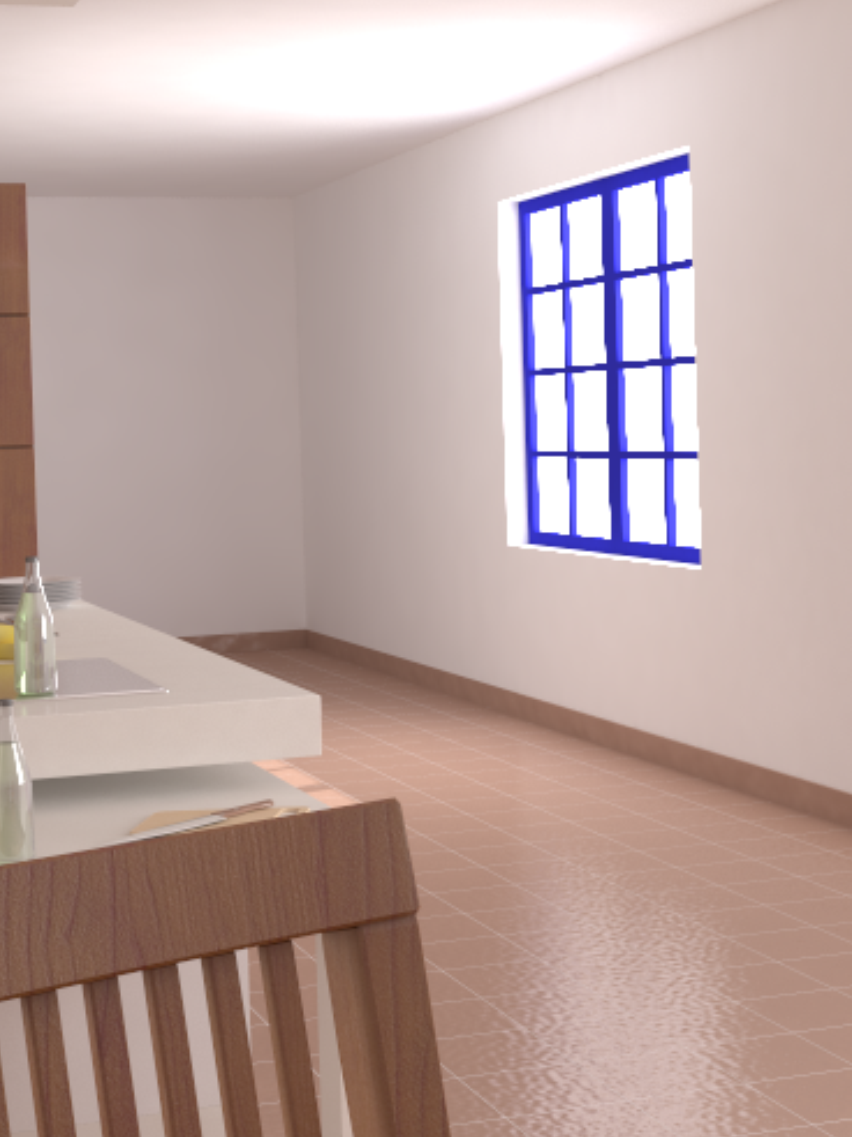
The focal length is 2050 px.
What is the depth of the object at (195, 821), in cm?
305.9
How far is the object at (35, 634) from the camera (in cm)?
346.0
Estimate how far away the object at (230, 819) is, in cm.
310.0
